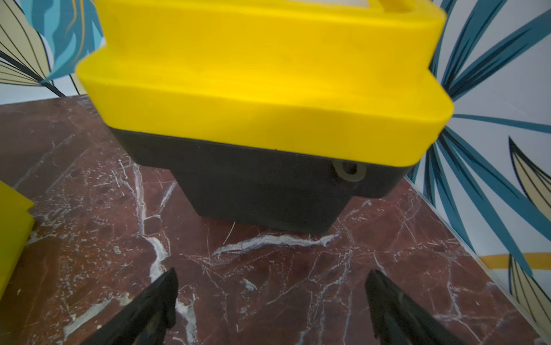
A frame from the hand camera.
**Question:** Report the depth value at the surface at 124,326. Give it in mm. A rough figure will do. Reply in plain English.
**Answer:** Somewhere near 63 mm.

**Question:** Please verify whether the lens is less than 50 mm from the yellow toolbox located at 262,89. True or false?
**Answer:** False

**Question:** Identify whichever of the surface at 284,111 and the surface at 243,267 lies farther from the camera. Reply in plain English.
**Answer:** The surface at 243,267 sits farther back.

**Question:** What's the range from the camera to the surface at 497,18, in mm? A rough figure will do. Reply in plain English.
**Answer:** 189 mm or so.

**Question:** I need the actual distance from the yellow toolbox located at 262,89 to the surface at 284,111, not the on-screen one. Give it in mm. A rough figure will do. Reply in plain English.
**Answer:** The distance is about 12 mm.

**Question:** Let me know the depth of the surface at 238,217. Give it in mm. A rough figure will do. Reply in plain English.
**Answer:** The surface at 238,217 sits about 195 mm away.

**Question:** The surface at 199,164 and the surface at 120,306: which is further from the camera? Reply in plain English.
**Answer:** The more distant is the surface at 120,306.

